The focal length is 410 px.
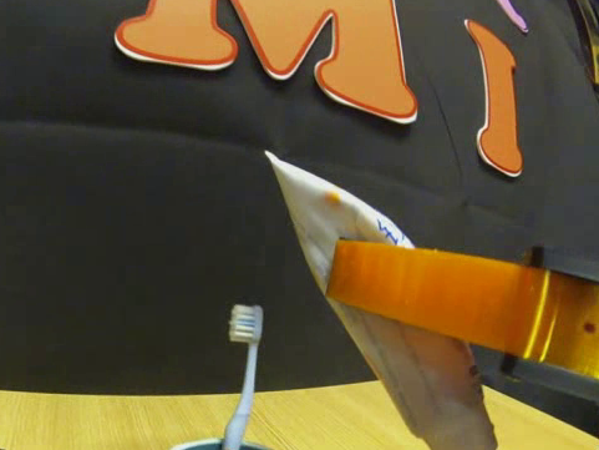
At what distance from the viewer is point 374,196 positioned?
0.227 metres

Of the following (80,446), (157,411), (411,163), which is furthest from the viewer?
(411,163)

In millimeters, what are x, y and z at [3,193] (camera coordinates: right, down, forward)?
(-116, -19, 128)

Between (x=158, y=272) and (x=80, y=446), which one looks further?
(x=158, y=272)

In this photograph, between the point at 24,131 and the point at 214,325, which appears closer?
the point at 24,131

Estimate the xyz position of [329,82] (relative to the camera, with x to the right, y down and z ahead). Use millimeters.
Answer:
(23, -82, 199)

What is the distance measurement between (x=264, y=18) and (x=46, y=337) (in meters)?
0.205

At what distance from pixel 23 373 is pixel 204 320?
9.5 cm

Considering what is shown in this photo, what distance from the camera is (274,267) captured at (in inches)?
7.81

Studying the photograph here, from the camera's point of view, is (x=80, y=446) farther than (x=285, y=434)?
No

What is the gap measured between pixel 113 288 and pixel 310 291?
0.103 metres

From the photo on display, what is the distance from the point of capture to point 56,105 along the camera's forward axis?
136 mm

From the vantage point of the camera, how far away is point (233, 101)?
6.93 inches

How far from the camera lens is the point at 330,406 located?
0.681 feet

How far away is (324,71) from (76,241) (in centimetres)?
15.6

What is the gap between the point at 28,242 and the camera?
13.6cm

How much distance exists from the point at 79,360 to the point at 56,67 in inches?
6.06

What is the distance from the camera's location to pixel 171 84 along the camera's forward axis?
0.160m

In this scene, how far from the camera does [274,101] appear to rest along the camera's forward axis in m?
0.187

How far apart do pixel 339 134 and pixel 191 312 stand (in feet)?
0.422

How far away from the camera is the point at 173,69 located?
0.524ft

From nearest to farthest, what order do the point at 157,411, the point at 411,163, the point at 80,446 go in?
1. the point at 80,446
2. the point at 157,411
3. the point at 411,163

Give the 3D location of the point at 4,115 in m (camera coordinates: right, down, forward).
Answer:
(-0.112, -0.057, 0.124)
